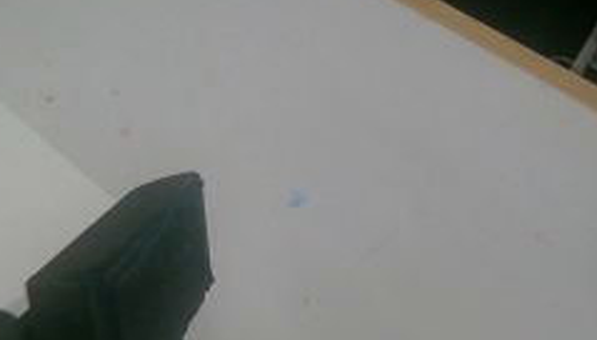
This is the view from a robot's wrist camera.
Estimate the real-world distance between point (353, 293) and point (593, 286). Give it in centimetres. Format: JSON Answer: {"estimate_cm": 13.4}
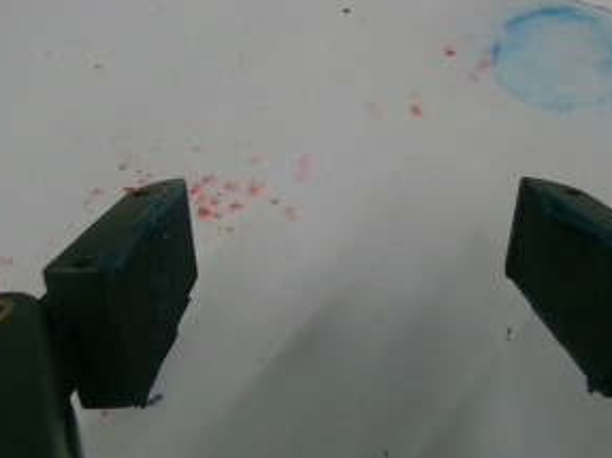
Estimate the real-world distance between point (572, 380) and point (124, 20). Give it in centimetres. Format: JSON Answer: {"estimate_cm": 22.3}
